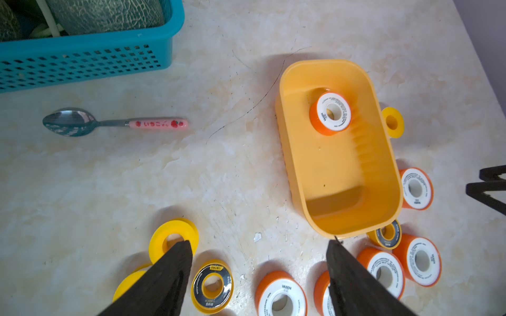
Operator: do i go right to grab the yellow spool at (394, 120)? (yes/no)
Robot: Yes
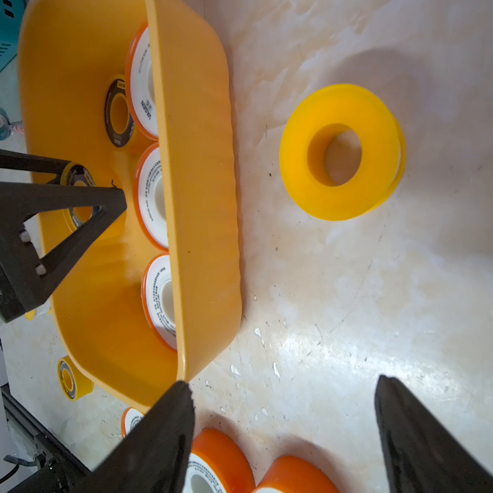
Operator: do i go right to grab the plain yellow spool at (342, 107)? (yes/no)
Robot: Yes
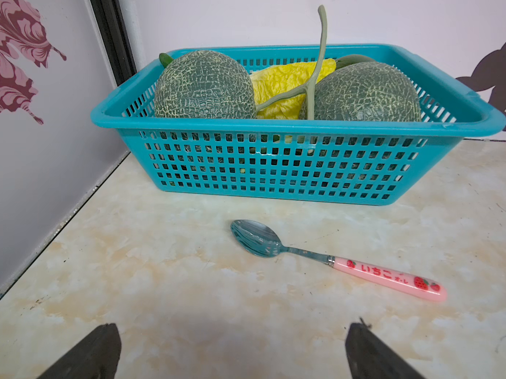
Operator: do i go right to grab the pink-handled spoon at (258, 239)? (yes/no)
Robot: Yes
